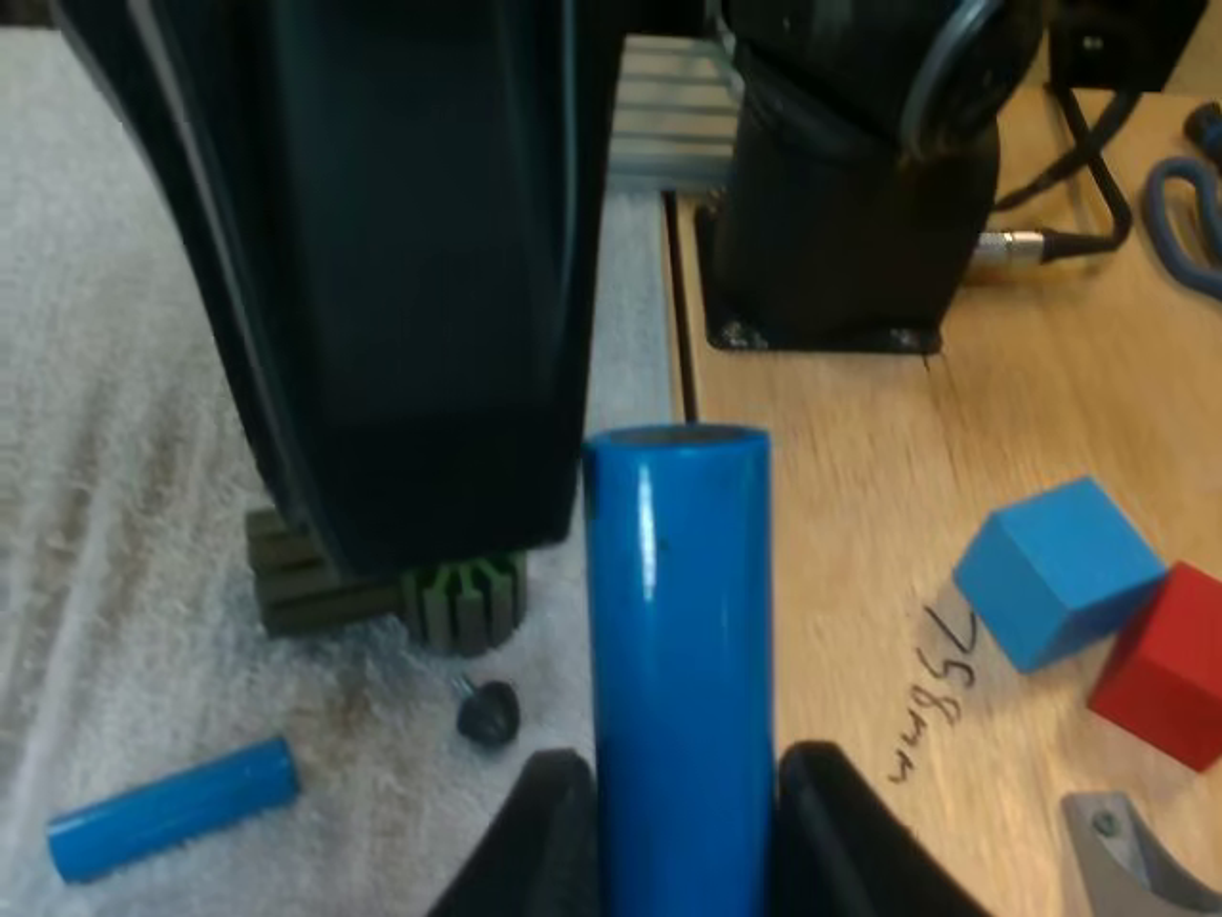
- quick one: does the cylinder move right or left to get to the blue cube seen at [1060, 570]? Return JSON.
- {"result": "right"}
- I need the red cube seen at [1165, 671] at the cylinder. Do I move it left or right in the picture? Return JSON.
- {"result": "left"}
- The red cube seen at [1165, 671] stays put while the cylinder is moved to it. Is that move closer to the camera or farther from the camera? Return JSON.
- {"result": "farther"}
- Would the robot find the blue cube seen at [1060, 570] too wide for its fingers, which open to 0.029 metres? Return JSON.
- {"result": true}
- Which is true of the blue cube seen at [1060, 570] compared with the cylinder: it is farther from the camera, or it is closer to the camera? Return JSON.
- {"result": "farther"}
